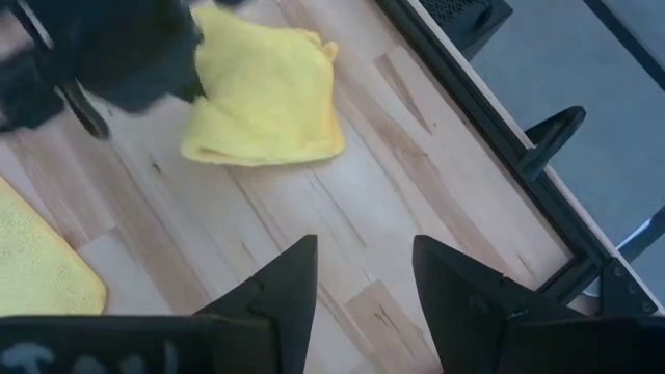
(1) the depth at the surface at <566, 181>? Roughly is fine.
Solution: About 126 cm.
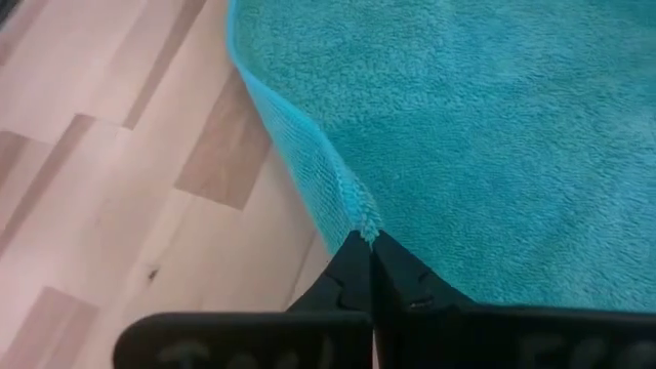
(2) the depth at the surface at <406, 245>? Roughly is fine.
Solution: About 17 cm.
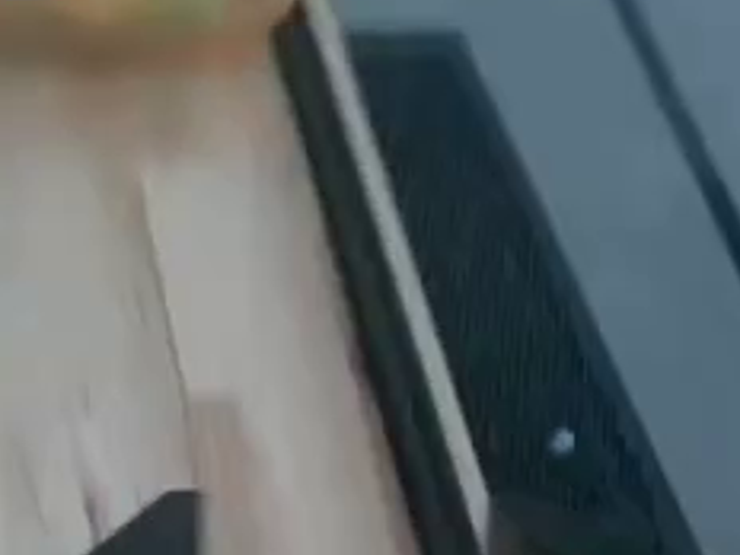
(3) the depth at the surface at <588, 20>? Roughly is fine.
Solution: About 229 cm.
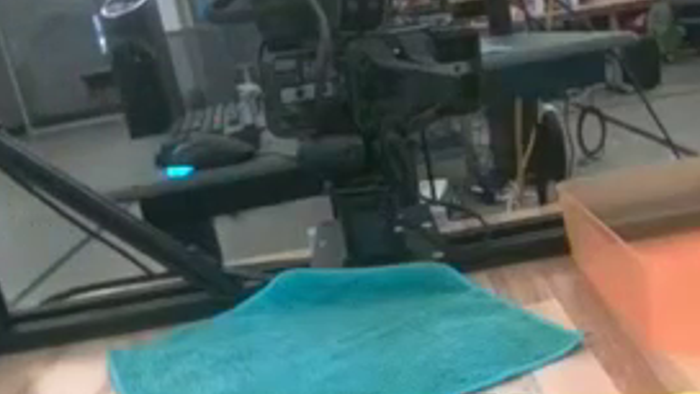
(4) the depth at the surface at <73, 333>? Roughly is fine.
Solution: About 76 cm.
